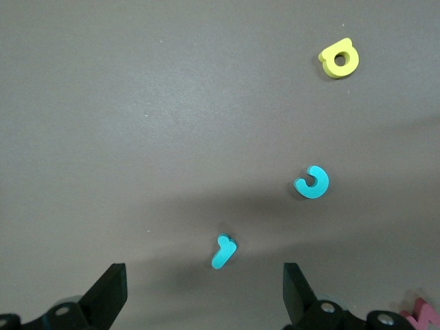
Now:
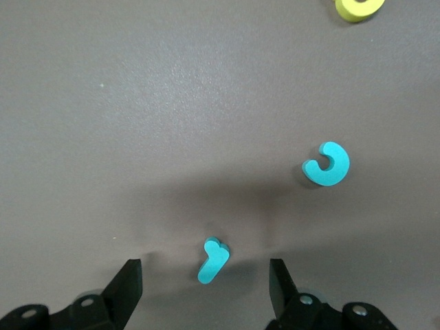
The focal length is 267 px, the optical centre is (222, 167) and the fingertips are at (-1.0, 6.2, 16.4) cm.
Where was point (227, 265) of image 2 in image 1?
[234, 255]
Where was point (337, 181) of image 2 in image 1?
[320, 195]
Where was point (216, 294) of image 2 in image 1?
[226, 277]
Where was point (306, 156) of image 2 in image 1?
[297, 175]
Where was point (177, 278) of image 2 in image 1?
[194, 264]
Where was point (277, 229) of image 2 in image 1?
[274, 229]
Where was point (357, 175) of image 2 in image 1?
[334, 191]
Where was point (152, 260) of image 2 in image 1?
[174, 251]
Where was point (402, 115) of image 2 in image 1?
[370, 147]
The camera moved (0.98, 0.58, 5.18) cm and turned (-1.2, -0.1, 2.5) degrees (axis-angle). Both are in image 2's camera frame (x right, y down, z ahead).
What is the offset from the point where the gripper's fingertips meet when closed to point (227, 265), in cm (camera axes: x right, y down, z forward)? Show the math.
Match in image 1: (234, 255)
Lens distortion: small
With the camera's turn undone = (234, 255) rotated by (1.2, 0.1, -2.5) degrees = (238, 248)
Parallax in y = 248 - 265 = -17 px
Pixels from centre = 248 - 167 = 81 px
Depth = (focal length * move down - pixels from centre * move ahead) / parallax = (267 * 0.58 - 81 * 5.18) / (-17) = (154.86 - 419.58) / (-17) = -264.72 / (-17) = 15.6 cm
Right of the camera = (x - centre x) * depth / focal length = (227 - 222) * 15.6 / 267 = 0.3 cm
Down from the camera = (y - centre y) * depth / focal length = (265 - 167) * 15.6 / 267 = 5.7 cm
Offset = (right, down, depth) - fingertips = (0.3, 5.7, 15.6) - (-1.0, 6.2, 16.4) = (1.3, -0.5, -0.8) cm
If I closed now, would that point be between the fingertips? yes
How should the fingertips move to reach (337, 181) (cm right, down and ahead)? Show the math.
Match in image 1: (320, 195)
Lens distortion: small
With the camera's turn undone = (320, 195) rotated by (1.2, 0.1, -2.5) degrees = (321, 185)
Parallax in x = 321 - 337 = -16 px
Pixels from centre = 321 - 222 = 99 px
Depth = (focal length * move right - pixels from centre * move ahead) / parallax = (267 * 0.98 - 99 * 5.18) / (-16) = (261.66 - 512.82) / (-16) = -251.16 / (-16) = 15.7 cm
Right of the camera = (x - centre x) * depth / focal length = (337 - 222) * 15.7 / 267 = 6.8 cm
Down from the camera = (y - centre y) * depth / focal length = (181 - 167) * 15.7 / 267 = 0.8 cm
Offset = (right, down, depth) - fingertips = (6.8, 0.8, 15.7) - (-1.0, 6.2, 16.4) = (7.8, -5.4, -0.7) cm
If I closed now, would that point be between the fingertips? no
